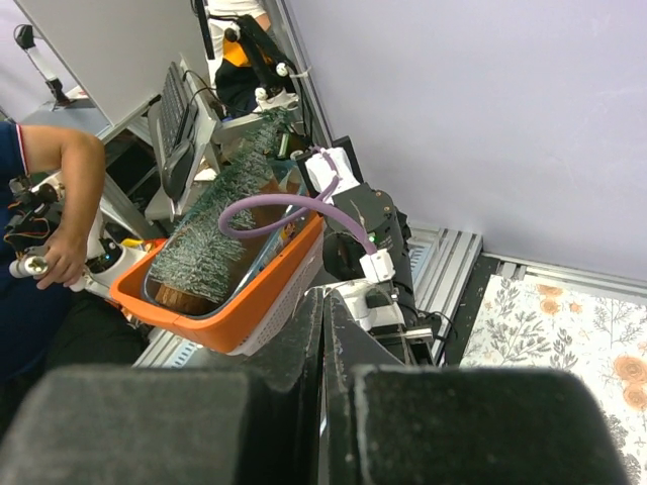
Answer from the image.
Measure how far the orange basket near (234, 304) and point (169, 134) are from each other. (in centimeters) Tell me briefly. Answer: About 38.6 cm.
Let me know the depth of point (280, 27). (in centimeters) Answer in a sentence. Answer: Point (280, 27) sits about 65.3 cm away.
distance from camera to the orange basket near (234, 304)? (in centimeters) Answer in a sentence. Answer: The orange basket near (234, 304) sits about 60.6 cm away.
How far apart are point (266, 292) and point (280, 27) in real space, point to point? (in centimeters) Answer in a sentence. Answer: They're about 44.3 cm apart.
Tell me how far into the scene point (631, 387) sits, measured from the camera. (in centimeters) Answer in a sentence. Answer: I'd estimate 54.9 cm.
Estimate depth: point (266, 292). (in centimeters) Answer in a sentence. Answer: Point (266, 292) sits about 67.1 cm away.
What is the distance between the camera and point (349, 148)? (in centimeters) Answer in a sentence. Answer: It's about 60.3 cm away.
